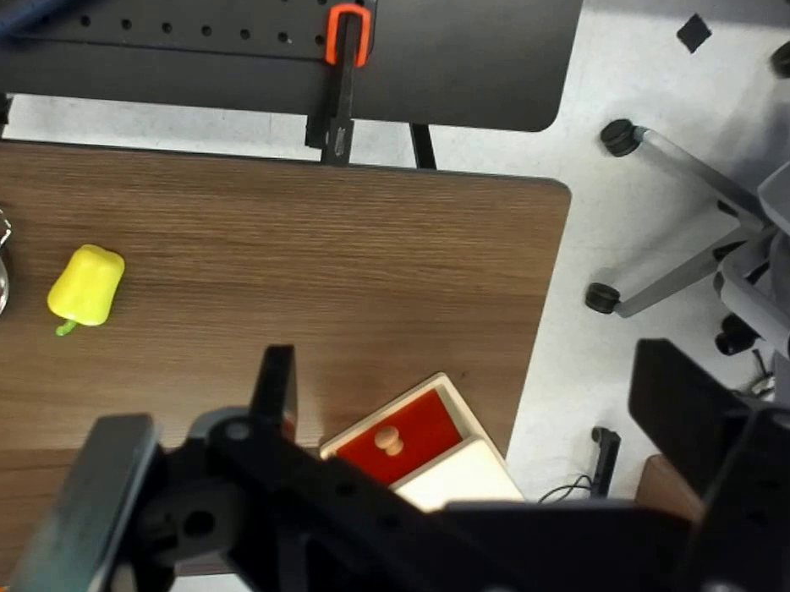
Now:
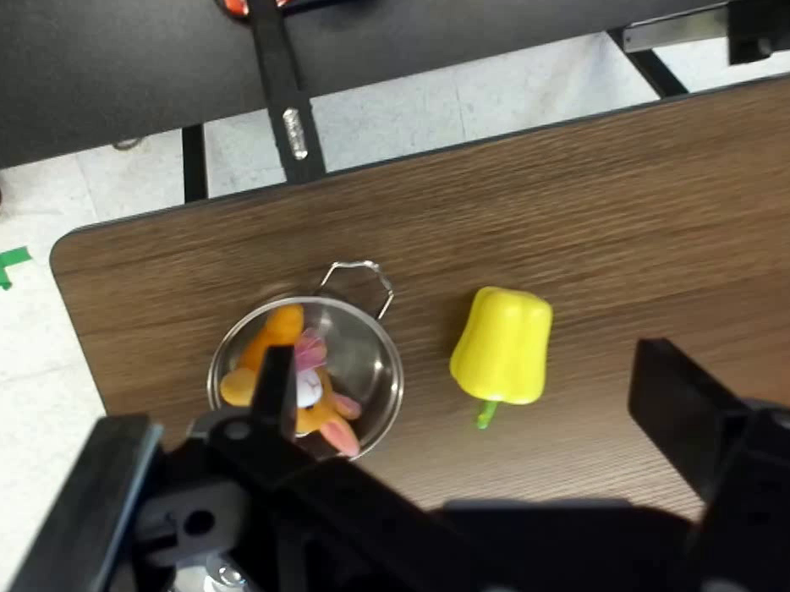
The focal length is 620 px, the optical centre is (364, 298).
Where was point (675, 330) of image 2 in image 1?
[226, 306]
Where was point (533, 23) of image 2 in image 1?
[128, 87]
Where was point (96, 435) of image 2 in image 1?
on the gripper
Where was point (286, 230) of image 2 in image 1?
out of view
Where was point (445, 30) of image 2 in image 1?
[66, 74]
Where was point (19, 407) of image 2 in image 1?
out of view
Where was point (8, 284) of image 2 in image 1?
out of view
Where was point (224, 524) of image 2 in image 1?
on the gripper
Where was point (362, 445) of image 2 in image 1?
out of view
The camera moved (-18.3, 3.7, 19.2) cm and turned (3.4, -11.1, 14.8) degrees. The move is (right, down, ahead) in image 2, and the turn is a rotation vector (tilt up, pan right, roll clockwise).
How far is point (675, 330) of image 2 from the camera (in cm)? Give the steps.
Match in image 1: (226, 306)
Lens distortion: small
Corrected for the turn = (226, 306) rotated by (-3.4, 11.1, -14.8) degrees = (358, 361)
Parallax in x = 358 - 675 = -317 px
Pixels from centre = 358 - 364 = -6 px
Depth = (focal length · move right - pixels from centre · move ahead) / parallax = (620 · (-18.3) - (-6) · 19.2) / (-317) = (-11346 - (-115.2)) / (-317) = -11230.8 / (-317) = 35.4 cm
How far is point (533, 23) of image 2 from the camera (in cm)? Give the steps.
Match in image 1: (128, 87)
Lens distortion: small
Corrected for the turn = (128, 87) rotated by (-3.4, 11.1, -14.8) degrees = (222, 185)
Parallax in x = 222 - 533 = -311 px
Pixels from centre = 222 - 364 = -142 px
Depth = (focal length · move right - pixels from centre · move ahead) / parallax = (620 · (-18.3) - (-142) · 19.2) / (-311) = (-11346 - (-2726.4)) / (-311) = -8619.6 / (-311) = 27.7 cm
